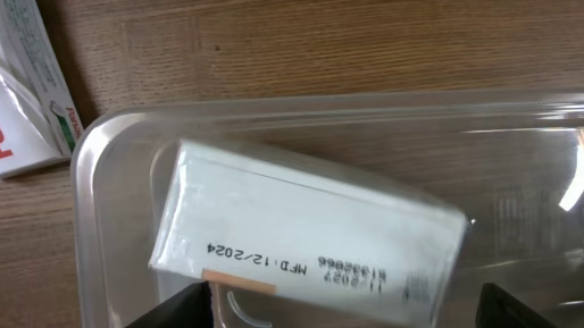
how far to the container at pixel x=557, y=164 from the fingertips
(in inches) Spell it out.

seven inches

